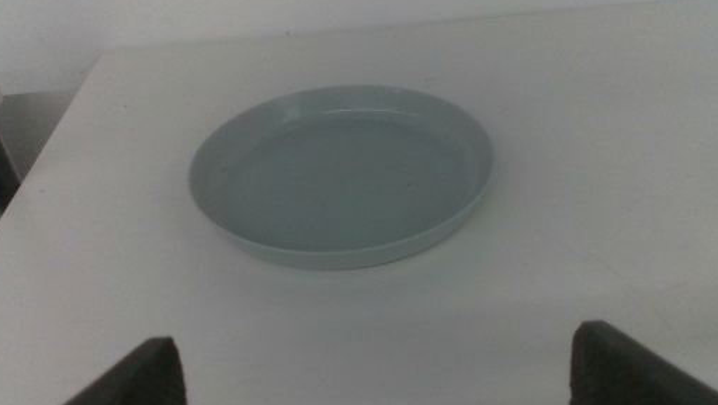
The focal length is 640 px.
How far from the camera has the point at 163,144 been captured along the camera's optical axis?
1.510 ft

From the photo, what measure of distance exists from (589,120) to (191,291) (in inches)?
11.48

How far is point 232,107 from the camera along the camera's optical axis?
501 mm

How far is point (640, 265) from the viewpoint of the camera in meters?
0.321

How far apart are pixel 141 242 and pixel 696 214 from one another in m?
0.312

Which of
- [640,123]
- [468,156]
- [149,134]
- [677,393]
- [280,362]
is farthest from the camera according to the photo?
[149,134]

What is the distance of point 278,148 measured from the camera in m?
0.440

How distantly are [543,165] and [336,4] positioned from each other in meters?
0.283

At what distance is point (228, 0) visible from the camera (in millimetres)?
589

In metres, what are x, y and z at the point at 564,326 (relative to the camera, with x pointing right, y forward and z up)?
(0.094, 0.292, -0.057)

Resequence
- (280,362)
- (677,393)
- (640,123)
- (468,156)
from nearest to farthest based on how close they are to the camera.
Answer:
1. (677,393)
2. (280,362)
3. (468,156)
4. (640,123)

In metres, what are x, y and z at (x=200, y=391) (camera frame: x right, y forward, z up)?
(-0.069, 0.277, -0.082)

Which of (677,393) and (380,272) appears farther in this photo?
(380,272)

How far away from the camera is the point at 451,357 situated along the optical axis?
281 millimetres

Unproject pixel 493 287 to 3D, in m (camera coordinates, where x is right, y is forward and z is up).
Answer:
(0.067, 0.316, -0.042)

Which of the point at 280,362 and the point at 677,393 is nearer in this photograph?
the point at 677,393

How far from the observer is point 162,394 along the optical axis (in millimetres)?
106

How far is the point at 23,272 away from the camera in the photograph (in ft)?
1.154

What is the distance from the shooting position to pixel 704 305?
0.967ft

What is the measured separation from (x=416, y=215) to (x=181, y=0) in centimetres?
35.1

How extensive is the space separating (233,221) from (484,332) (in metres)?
0.161

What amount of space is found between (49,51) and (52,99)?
0.163 ft

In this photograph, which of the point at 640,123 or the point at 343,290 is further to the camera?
the point at 640,123
